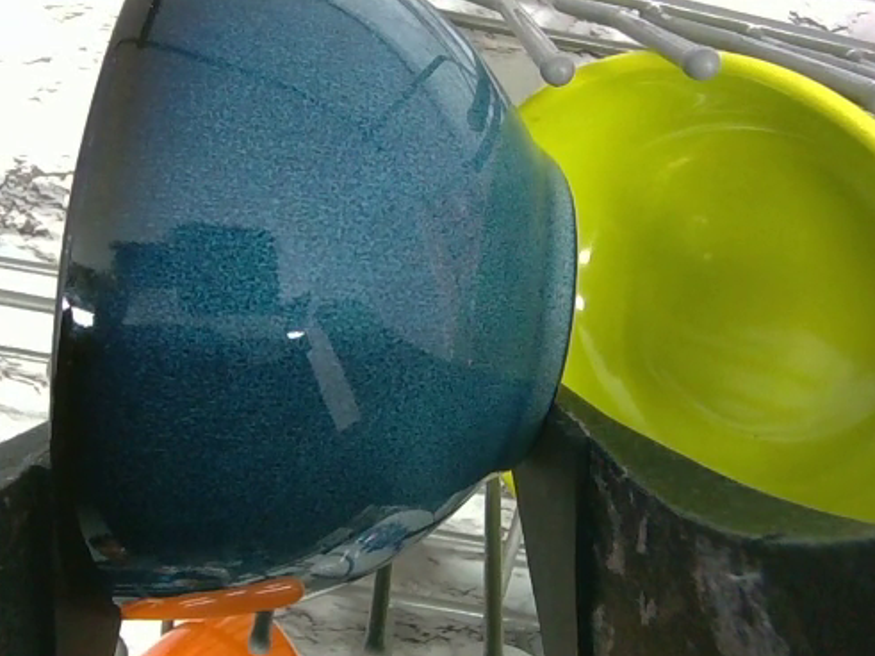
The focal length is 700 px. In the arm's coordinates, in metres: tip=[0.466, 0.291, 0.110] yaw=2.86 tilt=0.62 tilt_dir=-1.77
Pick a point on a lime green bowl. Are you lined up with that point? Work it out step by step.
Lime green bowl: pixel (751, 332)
Spot straight below the gripper: (340, 380)
Error right in the image ≈ 0.092 m
Error up in the image ≈ 0.005 m
Image right, in the arm's axes = (cos(yaw), sin(yaw)) = (cos(2.86), sin(2.86)) = (-0.961, 0.278)
Image up, in the arm's axes = (-sin(yaw), cos(yaw)) = (-0.278, -0.961)
Move = error right × image right + error up × image up = 0.092 × (-0.961, 0.278) + 0.005 × (-0.278, -0.961) = (-0.090, 0.021) m
Goal = tip + move = (0.466, 0.291) + (-0.090, 0.021) = (0.376, 0.312) m
Distance to move = √((-0.090)² + 0.021²) = 0.092 m
Lined up (within 0.02 m)? 0.092 ≥ 0.02, so no
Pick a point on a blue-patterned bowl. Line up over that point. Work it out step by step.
Blue-patterned bowl: pixel (319, 257)
Spot straight below the gripper: (340, 380)
Error right in the image ≈ 0.004 m
Error up in the image ≈ 0.039 m
Image right, in the arm's axes = (cos(yaw), sin(yaw)) = (cos(2.86), sin(2.86)) = (-0.961, 0.278)
Image up, in the arm's axes = (-sin(yaw), cos(yaw)) = (-0.278, -0.961)
Move = error right × image right + error up × image up = 0.004 × (-0.961, 0.278) + 0.039 × (-0.278, -0.961) = (-0.015, -0.036) m
Goal = tip + move = (0.466, 0.291) + (-0.015, -0.036) = (0.451, 0.255) m
Distance to move = √((-0.015)² + (-0.036)²) = 0.039 m
Lined up before the move (within 0.02 m)? 0.039 ≥ 0.02, so no
